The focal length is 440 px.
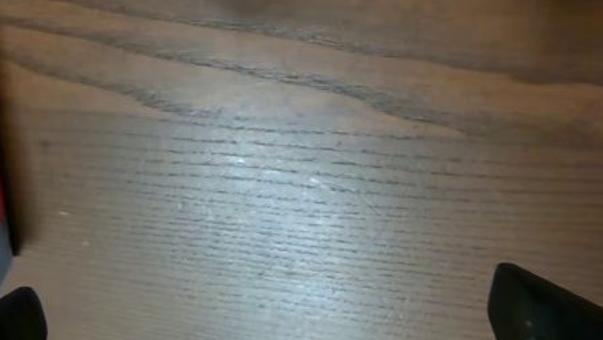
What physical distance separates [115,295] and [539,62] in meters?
0.201

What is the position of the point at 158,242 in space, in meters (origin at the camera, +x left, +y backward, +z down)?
(0.063, -0.192, 0.032)

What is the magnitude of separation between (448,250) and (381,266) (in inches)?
1.03

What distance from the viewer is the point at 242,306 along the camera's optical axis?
0.204 metres

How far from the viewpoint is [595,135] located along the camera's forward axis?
150 mm

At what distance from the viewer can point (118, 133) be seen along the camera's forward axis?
16.7 centimetres

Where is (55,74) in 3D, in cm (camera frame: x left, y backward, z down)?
(9.4, -15.8, -3.6)

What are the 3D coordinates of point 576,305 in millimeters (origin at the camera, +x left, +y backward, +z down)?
(-44, -78, 22)

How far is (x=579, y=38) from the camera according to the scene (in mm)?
137

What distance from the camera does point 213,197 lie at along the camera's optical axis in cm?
17.7

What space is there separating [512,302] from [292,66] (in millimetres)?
95

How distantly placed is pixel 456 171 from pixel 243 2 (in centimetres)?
9.3

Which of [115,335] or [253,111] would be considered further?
[115,335]

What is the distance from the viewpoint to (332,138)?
0.524 feet

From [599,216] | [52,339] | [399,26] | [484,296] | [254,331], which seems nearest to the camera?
[484,296]

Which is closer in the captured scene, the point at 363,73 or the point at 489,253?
the point at 363,73

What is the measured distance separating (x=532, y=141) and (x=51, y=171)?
0.606ft

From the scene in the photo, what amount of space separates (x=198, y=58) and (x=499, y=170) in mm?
110

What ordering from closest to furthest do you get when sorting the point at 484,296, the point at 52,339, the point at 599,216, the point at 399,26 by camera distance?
the point at 484,296 < the point at 399,26 < the point at 599,216 < the point at 52,339

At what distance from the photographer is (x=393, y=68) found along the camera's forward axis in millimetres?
146

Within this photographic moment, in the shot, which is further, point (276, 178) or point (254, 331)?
point (254, 331)

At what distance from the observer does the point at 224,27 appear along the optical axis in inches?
5.67

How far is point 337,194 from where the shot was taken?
0.170m
